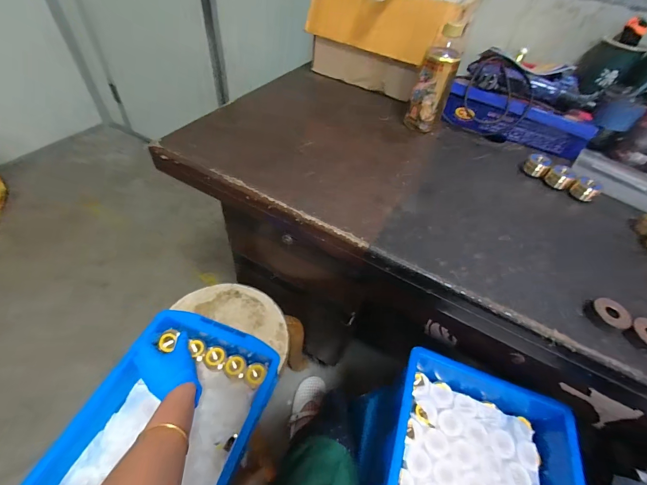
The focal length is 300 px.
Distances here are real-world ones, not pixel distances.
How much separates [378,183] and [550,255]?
0.269 m

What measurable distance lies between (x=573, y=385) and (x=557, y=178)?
348 mm

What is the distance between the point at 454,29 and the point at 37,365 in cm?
140.8

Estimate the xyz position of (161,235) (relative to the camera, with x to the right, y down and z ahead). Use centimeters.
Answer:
(-66.4, -3.0, 124.8)

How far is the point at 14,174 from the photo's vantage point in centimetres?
138.5

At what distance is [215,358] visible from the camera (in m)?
0.560

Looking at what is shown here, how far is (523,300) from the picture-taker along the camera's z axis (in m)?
0.373

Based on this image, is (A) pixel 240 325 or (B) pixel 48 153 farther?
(B) pixel 48 153

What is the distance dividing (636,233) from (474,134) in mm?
314

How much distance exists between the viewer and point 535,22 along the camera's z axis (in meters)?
0.673

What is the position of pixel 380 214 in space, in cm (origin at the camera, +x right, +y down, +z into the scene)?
(8.5, -4.2, 45.6)

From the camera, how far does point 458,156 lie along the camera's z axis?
0.565 m

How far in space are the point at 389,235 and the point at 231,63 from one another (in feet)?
3.381

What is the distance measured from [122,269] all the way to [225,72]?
83.2 centimetres

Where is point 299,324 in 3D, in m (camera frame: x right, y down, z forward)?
(-0.062, 0.207, 0.770)

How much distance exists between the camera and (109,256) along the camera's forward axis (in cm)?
114.3

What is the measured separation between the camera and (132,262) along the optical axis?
3.812ft

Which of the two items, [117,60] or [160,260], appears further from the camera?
[117,60]

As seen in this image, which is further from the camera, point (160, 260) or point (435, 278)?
point (160, 260)

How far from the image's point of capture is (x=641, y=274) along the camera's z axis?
16.92 inches

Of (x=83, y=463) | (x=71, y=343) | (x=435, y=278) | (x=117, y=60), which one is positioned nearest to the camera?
(x=435, y=278)

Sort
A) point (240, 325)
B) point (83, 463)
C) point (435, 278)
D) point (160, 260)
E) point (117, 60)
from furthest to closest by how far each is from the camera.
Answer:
1. point (117, 60)
2. point (160, 260)
3. point (240, 325)
4. point (83, 463)
5. point (435, 278)

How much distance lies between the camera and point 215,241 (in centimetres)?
127.4
